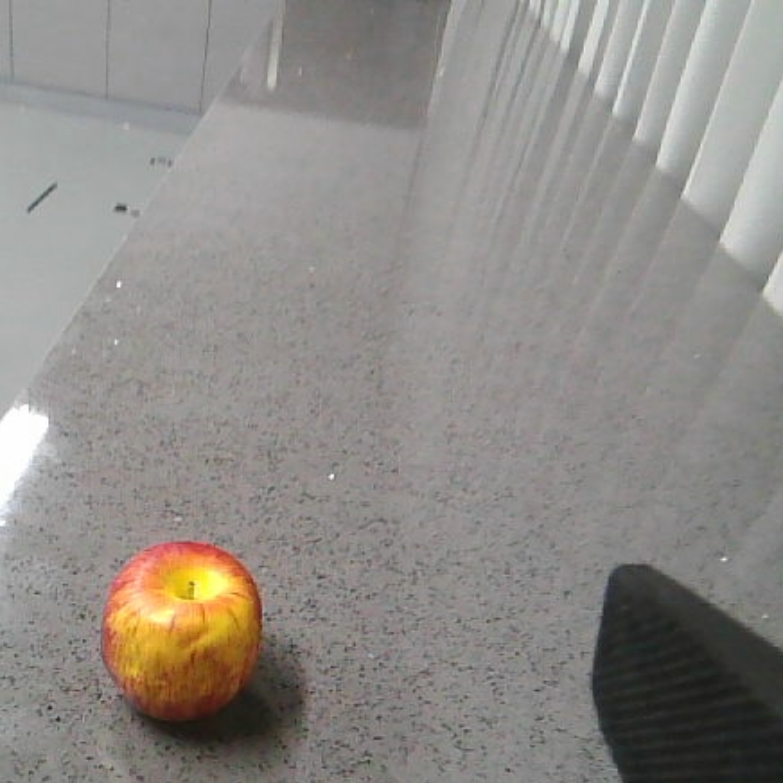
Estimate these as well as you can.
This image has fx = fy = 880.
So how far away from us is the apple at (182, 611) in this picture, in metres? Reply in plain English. The estimated depth of the apple at (182, 611) from the camera is 0.379 m.
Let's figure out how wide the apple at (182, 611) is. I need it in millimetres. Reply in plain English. A grasp on the apple at (182, 611) requires a jaw opening of about 69 mm.
